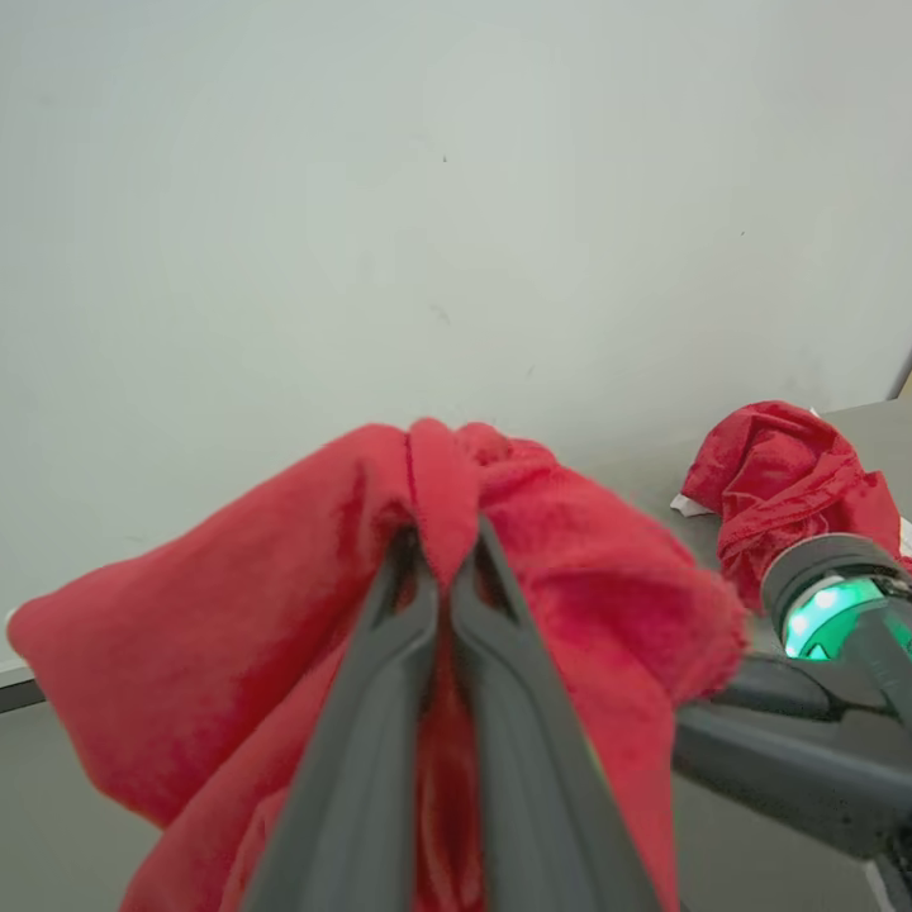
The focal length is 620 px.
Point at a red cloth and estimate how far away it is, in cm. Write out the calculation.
Location: (778, 476)
Endpoints: (719, 558), (882, 476)
Size in the image = √((882 - 719)² + (558 - 476)²) = 182 px
Actual size ≈ 14.2 cm
Distance from the camera = focal length × actual size / size in the image = 620 × 14.2 / 182 = 48.4 cm
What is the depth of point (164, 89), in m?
0.479
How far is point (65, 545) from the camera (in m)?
0.615
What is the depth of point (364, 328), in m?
0.675
